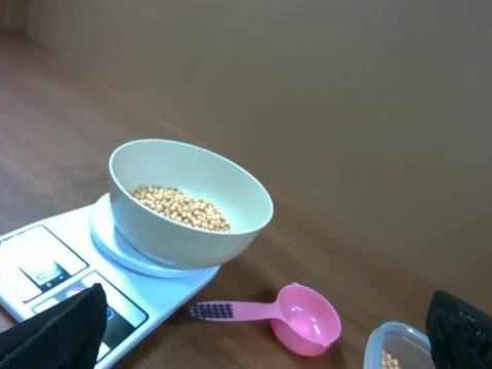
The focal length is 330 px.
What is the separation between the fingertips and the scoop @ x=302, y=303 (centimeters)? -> 29.3 centimeters.
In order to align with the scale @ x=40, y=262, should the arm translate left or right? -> Left.
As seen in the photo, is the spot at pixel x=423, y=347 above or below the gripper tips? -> Below.
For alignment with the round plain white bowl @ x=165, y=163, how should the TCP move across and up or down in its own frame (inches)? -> 4.9 inches left; 2.8 inches down.
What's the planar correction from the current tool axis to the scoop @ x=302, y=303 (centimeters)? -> 3.7 centimeters right; 20.3 centimeters down.
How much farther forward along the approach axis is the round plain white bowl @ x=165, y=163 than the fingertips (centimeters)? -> 29.6 centimeters.
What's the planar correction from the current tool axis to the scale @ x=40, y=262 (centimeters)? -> 19.3 centimeters left; 10.5 centimeters down.
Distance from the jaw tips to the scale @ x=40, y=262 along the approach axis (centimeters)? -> 15.2 centimeters.
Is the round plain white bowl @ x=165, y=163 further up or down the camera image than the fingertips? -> Up.
